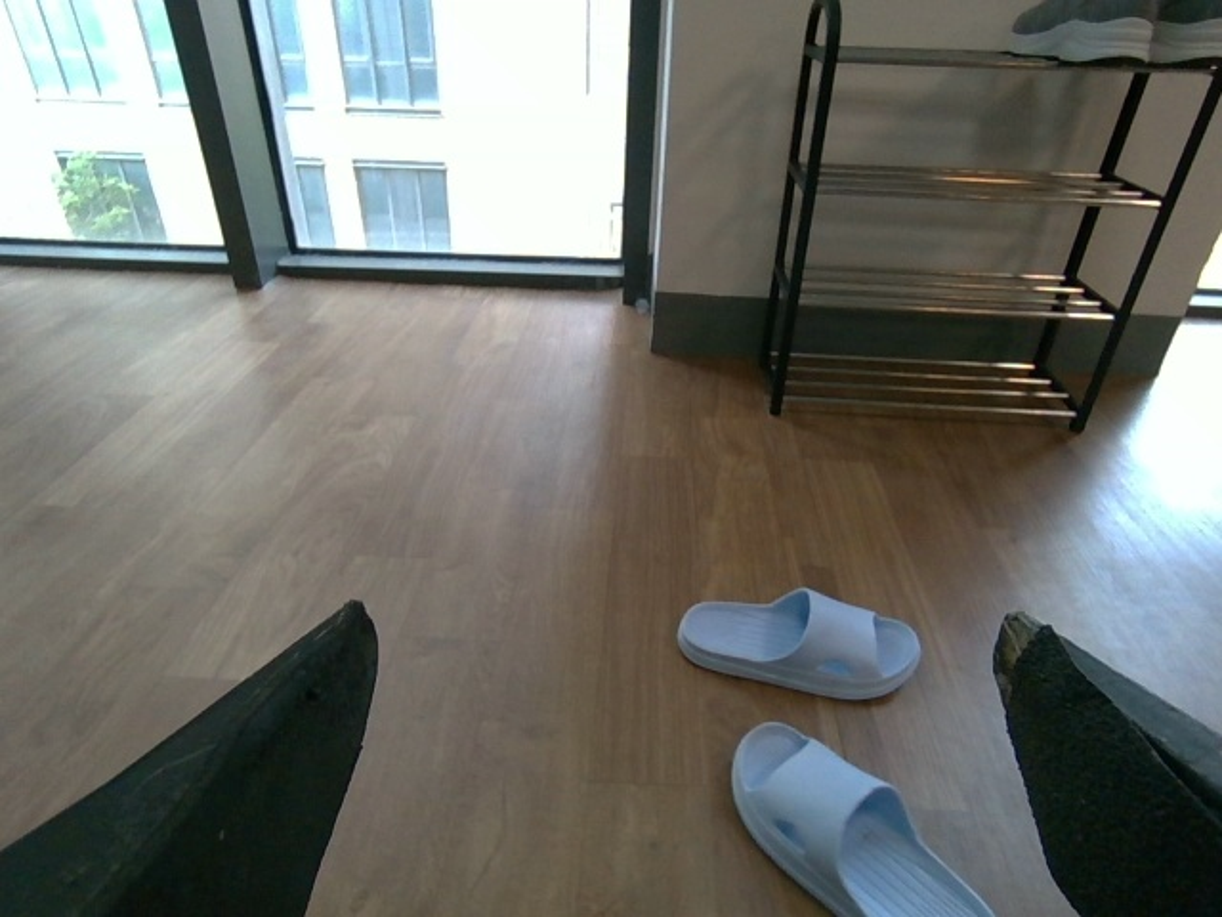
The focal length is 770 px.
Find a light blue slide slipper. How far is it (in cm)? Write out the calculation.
Position in the image: (816, 644)
Opposite edges: (686, 613), (915, 664)
Size in pixels = sqrt((915 - 686)**2 + (664 - 613)**2) = 235 px
Real size ~ 22.9 cm
Depth = focal length * real size / size in pixels = 770 * 22.9 / 235 = 75.0 cm
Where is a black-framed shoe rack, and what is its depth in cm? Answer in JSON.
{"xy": [961, 386], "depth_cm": 130.1}
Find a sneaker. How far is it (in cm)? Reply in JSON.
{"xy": [1190, 42], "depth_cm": 92.1}
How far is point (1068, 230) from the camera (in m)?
1.23
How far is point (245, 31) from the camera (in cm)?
157.2
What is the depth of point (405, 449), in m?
1.10
